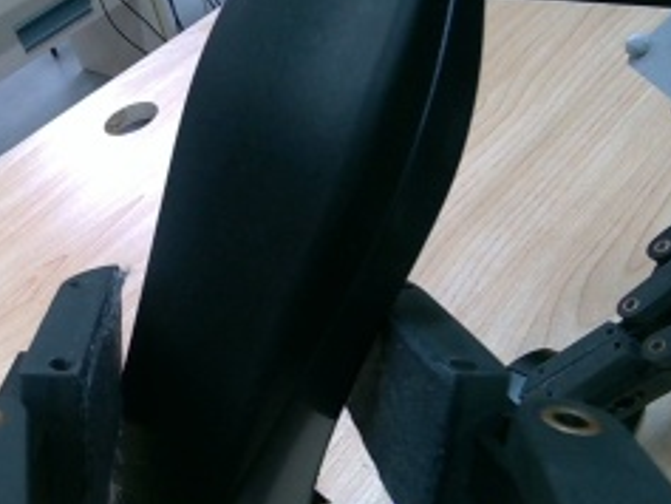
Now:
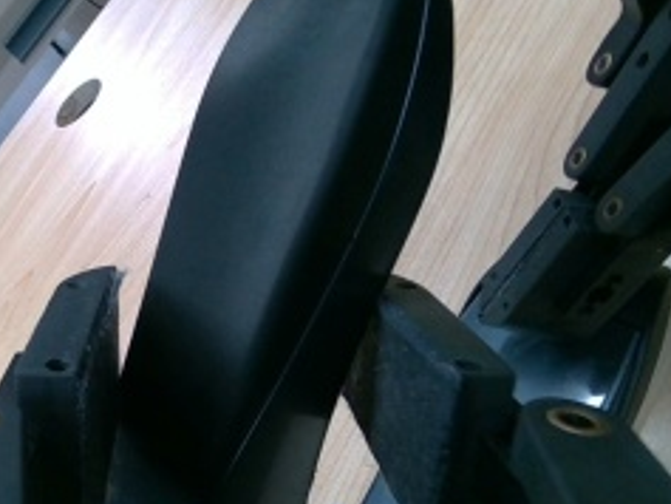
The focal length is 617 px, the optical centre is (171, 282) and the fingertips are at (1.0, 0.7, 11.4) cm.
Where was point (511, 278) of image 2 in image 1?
[556, 376]
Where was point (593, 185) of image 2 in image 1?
[635, 326]
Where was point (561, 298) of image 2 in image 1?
[590, 397]
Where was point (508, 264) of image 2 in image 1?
[555, 365]
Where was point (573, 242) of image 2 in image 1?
[618, 361]
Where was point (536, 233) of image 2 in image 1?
[587, 348]
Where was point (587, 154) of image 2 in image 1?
[640, 304]
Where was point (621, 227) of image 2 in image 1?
[663, 359]
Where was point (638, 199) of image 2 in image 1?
out of view
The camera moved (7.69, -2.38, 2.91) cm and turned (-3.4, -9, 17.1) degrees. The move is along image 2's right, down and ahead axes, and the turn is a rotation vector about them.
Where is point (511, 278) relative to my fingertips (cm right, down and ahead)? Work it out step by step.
Same point in image 1: (556, 376)
Lens distortion: small
Corrected for the turn = (556, 376) rotated by (3.4, 9, -17.1) degrees = (711, 202)
Disparity in x = 711 - 511 = 200 px
Pixels from centre = 711 - 171 = 540 px
Depth = (focal length * move right - pixels from centre * move ahead) / disparity = (617 * 7.69 - 540 * 2.91) / 200 = (4744.73 - 1571.4) / 200 = 3173.33 / 200 = 15.9 cm
Right of the camera = (x - centre x) * depth / focal length = (511 - 171) * 15.9 / 617 = 8.8 cm
Down from the camera = (y - centre y) * depth / focal length = (278 - 282) * 15.9 / 617 = -0.1 cm
Offset = (right, down, depth) - fingertips = (8.8, -0.1, 15.9) - (1.0, 0.7, 11.4) = (7.8, -0.8, 4.5) cm
Between the fingers? no
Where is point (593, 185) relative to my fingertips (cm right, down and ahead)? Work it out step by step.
Same point in image 1: (635, 326)
Lens distortion: small
Corrected for the turn = (635, 326) rotated by (3.4, 9, -17.1) degrees = (795, 118)
Disparity in x = 795 - 593 = 202 px
Pixels from centre = 795 - 171 = 624 px
Depth = (focal length * move right - pixels from centre * move ahead) / disparity = (617 * 7.69 - 624 * 2.91) / 202 = (4744.73 - 1815.84) / 202 = 2928.89 / 202 = 14.5 cm
Right of the camera = (x - centre x) * depth / focal length = (593 - 171) * 14.5 / 617 = 9.9 cm
Down from the camera = (y - centre y) * depth / focal length = (185 - 282) * 14.5 / 617 = -2.3 cm
Offset = (right, down, depth) - fingertips = (9.9, -2.3, 14.5) - (1.0, 0.7, 11.4) = (8.9, -3.0, 3.1) cm
Between the fingers? no
